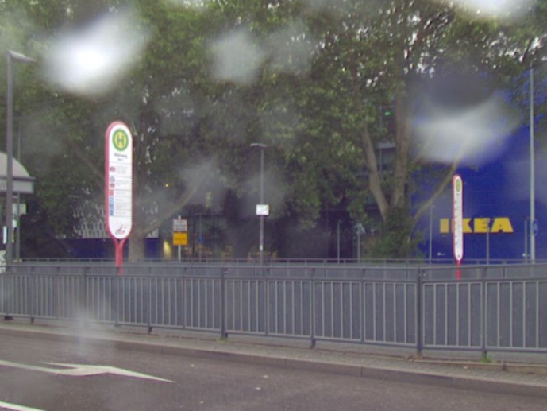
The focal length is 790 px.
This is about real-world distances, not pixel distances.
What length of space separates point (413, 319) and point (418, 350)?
0.34m

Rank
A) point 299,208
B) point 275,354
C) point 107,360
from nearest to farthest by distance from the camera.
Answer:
point 275,354 < point 107,360 < point 299,208

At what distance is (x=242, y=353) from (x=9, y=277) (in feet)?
19.1

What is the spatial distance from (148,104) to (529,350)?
127 ft

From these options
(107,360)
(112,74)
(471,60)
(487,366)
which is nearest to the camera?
(487,366)

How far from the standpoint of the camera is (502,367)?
7858mm

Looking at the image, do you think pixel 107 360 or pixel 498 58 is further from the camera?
pixel 498 58

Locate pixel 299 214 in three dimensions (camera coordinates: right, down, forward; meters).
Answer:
(1.57, 0.53, 49.00)

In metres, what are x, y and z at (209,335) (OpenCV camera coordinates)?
(-0.90, 1.75, 10.83)

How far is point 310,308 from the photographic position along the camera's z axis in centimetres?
948

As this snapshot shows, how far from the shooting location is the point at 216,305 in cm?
1044

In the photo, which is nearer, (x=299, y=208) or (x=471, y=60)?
(x=471, y=60)

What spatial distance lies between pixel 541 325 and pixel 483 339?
644 mm

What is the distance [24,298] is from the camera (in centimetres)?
1306

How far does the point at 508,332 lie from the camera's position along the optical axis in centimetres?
800

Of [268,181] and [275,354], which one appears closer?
[275,354]

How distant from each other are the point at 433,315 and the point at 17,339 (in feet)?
22.1

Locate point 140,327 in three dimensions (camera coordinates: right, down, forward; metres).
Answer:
(-1.93, 1.71, 11.25)

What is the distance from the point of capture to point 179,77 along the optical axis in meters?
38.1

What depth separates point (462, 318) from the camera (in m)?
8.37

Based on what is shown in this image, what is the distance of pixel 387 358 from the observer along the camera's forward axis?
8684 mm

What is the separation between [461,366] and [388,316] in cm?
104

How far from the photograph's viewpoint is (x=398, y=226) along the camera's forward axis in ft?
118
